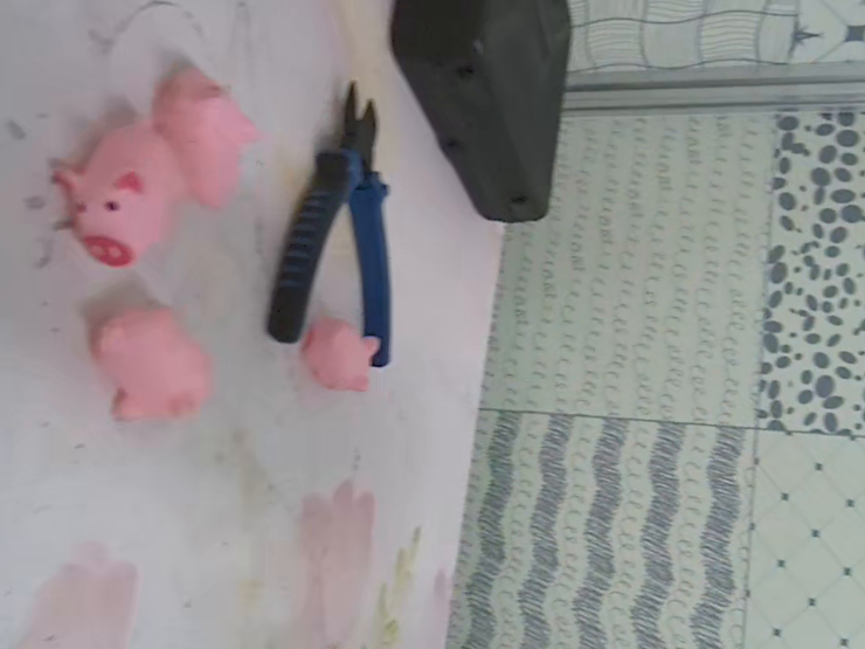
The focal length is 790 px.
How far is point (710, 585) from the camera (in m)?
0.750
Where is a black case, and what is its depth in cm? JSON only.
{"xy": [479, 21], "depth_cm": 48.4}
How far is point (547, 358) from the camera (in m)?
0.843
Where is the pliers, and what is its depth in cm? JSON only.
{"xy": [347, 181], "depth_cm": 41.9}
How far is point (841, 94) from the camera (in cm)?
80.0
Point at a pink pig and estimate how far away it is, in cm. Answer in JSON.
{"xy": [152, 357], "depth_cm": 28.1}
